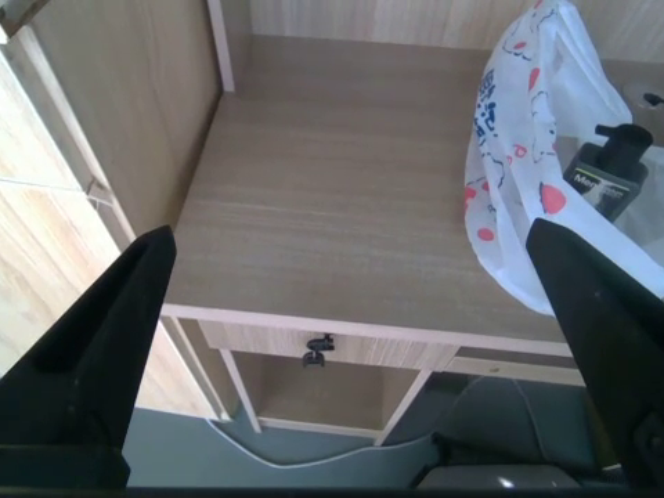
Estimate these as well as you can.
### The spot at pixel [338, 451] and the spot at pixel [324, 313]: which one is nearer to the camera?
The spot at pixel [324, 313].

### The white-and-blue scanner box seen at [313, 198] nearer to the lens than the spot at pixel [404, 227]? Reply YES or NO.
Not in the image.

